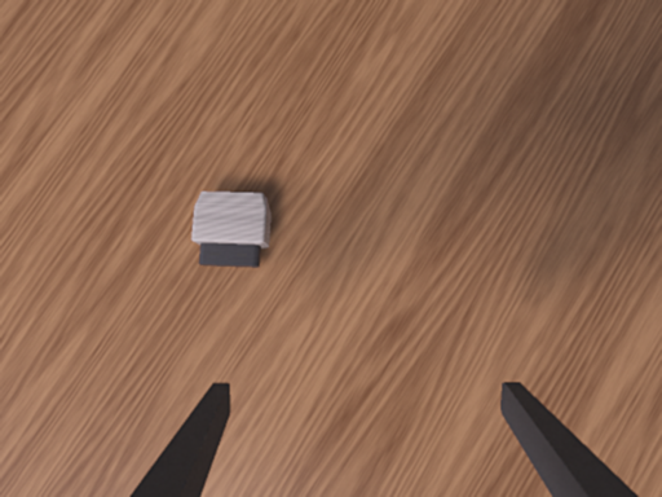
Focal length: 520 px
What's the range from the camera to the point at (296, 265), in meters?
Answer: 0.206 meters
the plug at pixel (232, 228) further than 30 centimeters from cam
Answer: No
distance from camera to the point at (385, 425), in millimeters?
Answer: 194 millimeters
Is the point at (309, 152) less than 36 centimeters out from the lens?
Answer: Yes
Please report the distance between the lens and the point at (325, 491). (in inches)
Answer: 7.5 inches
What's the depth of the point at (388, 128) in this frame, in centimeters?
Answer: 21.4 centimeters
